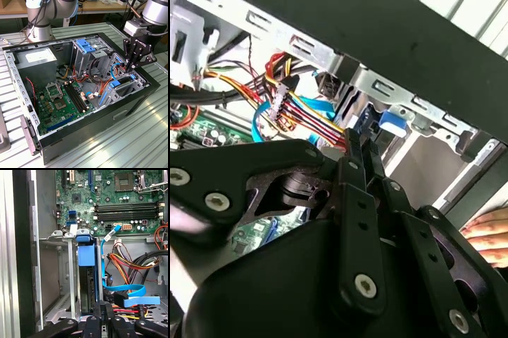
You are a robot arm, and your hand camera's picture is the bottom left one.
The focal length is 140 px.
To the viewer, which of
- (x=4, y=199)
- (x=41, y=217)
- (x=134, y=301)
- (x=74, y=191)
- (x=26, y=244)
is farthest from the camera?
(x=4, y=199)

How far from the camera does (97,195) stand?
1.040 feet

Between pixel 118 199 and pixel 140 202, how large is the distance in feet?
0.168

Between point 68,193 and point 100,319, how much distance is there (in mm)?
294

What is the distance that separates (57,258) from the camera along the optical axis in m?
0.336

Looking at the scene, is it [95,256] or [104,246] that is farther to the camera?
[104,246]

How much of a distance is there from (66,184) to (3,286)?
0.298 m

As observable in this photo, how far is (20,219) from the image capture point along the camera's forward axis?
17.4 centimetres

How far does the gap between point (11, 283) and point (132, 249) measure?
1.038 ft

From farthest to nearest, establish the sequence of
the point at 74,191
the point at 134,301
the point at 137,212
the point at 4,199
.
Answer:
the point at 4,199 → the point at 74,191 → the point at 137,212 → the point at 134,301

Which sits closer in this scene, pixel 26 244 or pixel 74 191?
pixel 26 244

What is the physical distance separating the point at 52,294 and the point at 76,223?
16.2 centimetres

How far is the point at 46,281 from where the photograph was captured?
254 mm

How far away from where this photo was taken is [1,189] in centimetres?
36.6

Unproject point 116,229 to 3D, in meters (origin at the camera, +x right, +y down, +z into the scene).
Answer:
(0.064, -0.048, 0.265)

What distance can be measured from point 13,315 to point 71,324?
1.078 ft

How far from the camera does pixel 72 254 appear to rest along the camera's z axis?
7.33 inches

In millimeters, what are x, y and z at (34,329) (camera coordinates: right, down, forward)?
(-61, 93, 173)

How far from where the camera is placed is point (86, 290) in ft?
0.605

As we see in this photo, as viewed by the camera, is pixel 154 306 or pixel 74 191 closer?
pixel 154 306

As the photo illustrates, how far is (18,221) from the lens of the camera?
6.85 inches

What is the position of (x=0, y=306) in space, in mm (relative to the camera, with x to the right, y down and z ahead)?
(-214, 136, 368)

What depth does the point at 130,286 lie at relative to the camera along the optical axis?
21.0cm
